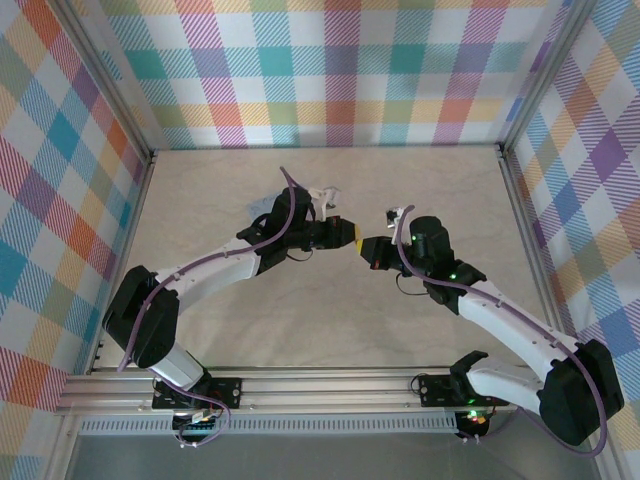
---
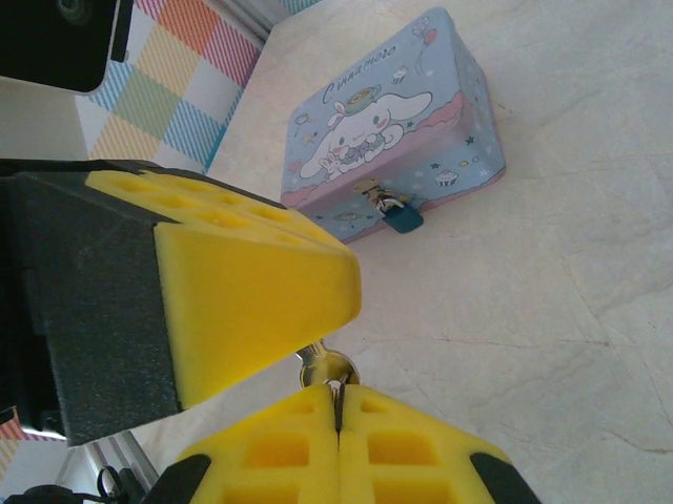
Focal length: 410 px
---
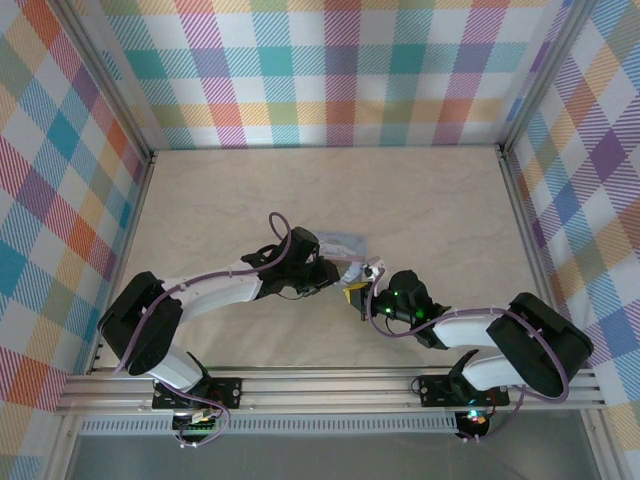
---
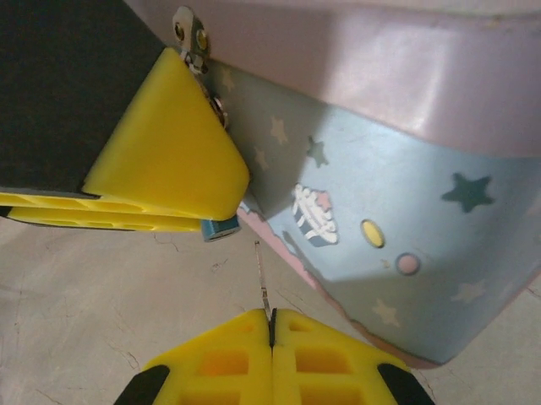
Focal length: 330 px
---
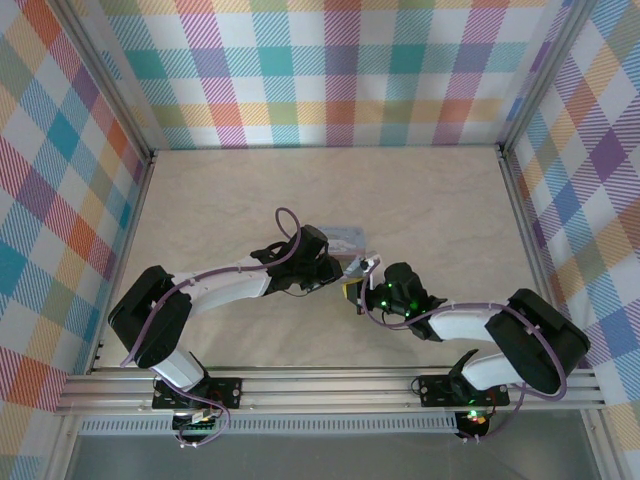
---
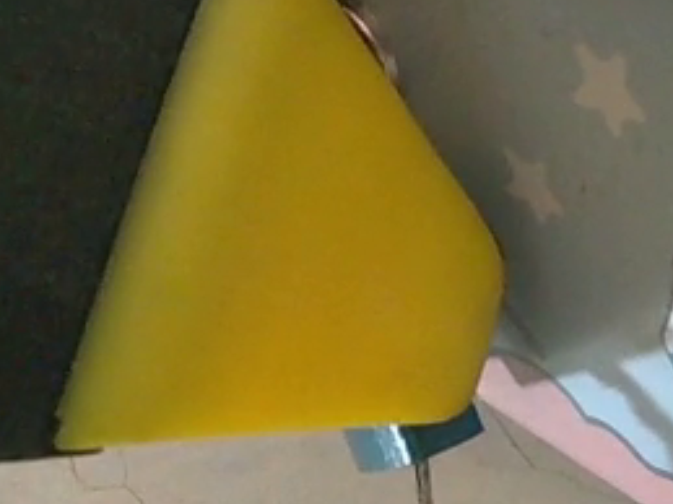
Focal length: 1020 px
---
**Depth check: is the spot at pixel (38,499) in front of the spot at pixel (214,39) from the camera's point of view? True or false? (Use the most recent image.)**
False

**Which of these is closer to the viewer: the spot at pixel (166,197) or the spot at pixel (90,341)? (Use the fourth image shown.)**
The spot at pixel (166,197) is the nearer one.

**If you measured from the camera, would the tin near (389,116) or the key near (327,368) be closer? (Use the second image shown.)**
Pretty sure it's the key.

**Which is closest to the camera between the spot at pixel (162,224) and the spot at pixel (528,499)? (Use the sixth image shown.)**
It's the spot at pixel (162,224).

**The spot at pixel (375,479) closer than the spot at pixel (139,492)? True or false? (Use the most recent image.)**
True

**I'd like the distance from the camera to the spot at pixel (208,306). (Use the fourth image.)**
Its depth is about 184 mm.

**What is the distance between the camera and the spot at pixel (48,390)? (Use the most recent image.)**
Maybe 62 mm.

